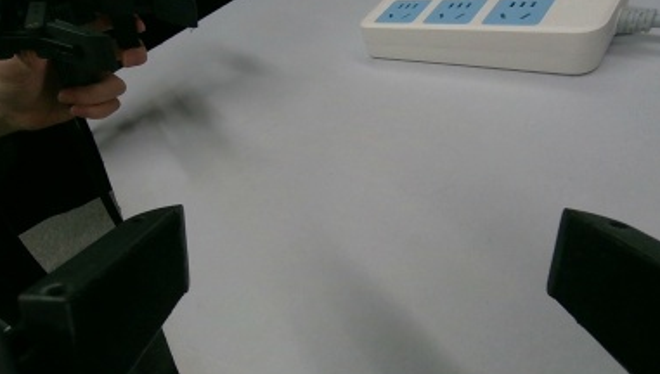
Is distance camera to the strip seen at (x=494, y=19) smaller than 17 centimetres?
No.

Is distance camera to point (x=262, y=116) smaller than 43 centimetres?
Yes.

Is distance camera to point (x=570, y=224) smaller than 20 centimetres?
Yes.

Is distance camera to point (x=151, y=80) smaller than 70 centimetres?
Yes.

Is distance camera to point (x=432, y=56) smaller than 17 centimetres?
No.

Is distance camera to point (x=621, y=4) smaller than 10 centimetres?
No.

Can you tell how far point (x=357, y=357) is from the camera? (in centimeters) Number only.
16.1

